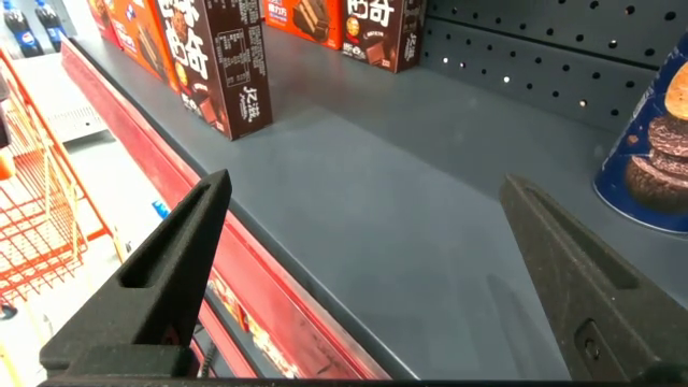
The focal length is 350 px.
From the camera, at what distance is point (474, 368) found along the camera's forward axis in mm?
166

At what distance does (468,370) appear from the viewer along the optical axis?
0.166 metres
